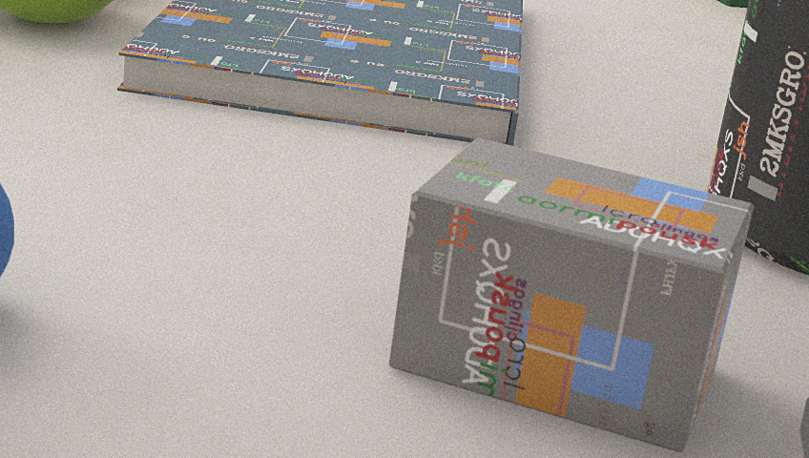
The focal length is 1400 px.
Between the box near (569, 289) and the spot at pixel (114, 110), what's closest to the camera?
box near (569, 289)
What's the distance from my viewpoint to the spot at pixel (253, 19) (inches)? Just the number.
21.1
Guess how far the spot at pixel (342, 16) is from the lens. I need it in inches. Just the number.
21.9
50 inches: is the spot at pixel (661, 25) farther than that from the camera? Answer yes or no.
no
How far does the spot at pixel (75, 371) lie from the point of view of this shot (inches)? Just the number.
12.0
How much distance lies between the spot at pixel (594, 283) and the box near (569, 289), point to point (inches)? Just the number.
0.2
